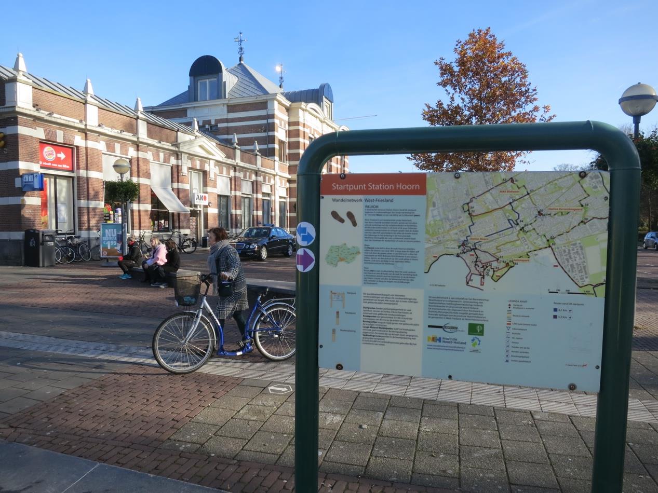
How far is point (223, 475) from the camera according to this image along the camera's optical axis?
328 cm

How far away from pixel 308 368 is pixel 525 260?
1.21 meters

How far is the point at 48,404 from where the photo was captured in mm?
4560

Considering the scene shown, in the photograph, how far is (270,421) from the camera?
13.6 ft

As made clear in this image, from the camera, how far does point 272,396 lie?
4754 millimetres

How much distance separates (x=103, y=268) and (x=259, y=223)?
21.5 m

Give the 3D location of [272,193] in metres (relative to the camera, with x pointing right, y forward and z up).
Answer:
(-4.64, 39.91, 4.32)

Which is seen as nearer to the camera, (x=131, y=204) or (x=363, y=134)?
(x=363, y=134)

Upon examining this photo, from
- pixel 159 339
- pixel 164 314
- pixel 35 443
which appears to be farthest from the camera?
pixel 164 314

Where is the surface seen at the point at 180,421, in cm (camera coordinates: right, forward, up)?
(-127, 416, -150)

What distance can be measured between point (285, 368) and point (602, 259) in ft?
13.7

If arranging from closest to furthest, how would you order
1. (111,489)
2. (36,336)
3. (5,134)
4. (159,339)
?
(111,489) → (159,339) → (36,336) → (5,134)

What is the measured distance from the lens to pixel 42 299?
1048cm

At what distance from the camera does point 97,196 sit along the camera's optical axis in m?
21.8

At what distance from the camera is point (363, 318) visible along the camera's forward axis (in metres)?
2.51

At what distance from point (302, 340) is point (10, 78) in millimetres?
20598

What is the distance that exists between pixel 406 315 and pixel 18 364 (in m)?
5.31

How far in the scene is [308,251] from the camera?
2496 mm

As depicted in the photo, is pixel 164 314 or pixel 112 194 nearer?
pixel 164 314

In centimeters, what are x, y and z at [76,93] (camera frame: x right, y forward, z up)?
(-1188, 2288, 718)

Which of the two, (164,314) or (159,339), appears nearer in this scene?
(159,339)

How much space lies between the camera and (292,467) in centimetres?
337

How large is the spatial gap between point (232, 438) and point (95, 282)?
11183 mm
